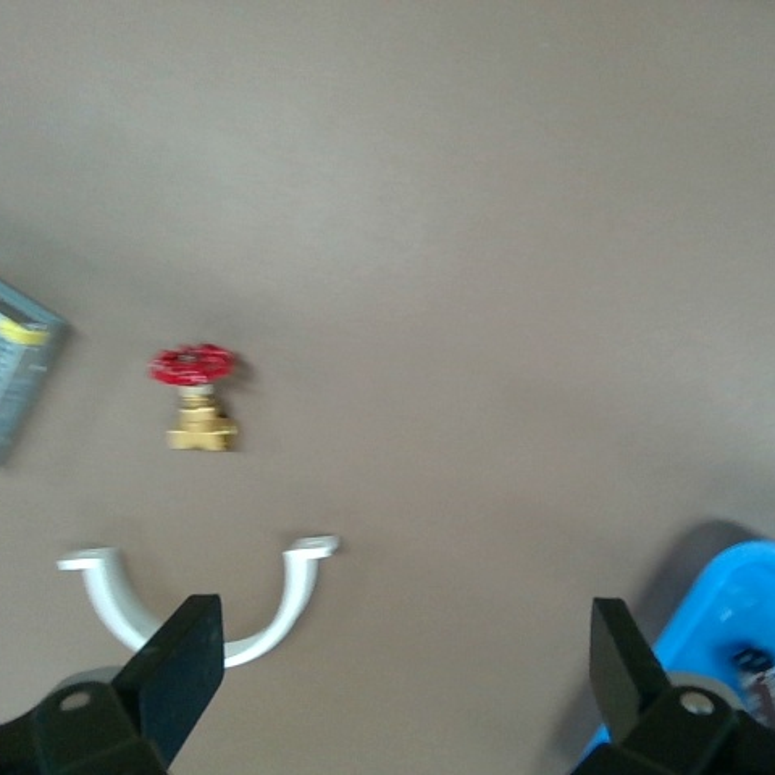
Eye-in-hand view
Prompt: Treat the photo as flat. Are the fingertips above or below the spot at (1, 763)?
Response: The fingertips appear above the spot at (1, 763) in the photo.

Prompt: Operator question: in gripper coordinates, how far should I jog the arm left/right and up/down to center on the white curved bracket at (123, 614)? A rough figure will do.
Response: To line the gripper up with the white curved bracket at (123, 614) in its own frame, it should move 23cm to the left and 13cm down.

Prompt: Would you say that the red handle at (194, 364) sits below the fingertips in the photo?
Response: No.

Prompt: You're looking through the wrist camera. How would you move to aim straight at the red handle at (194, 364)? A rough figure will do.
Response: In the wrist camera view, aligning the jaws with the red handle at (194, 364) takes a move of 16cm to the left and 6cm up.

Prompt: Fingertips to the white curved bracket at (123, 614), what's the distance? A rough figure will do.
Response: The distance from the fingertips to the white curved bracket at (123, 614) is 39cm.

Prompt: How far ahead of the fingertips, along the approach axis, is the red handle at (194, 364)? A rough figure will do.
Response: The gripper's remaining advance to be level with the red handle at (194, 364) is 26cm.

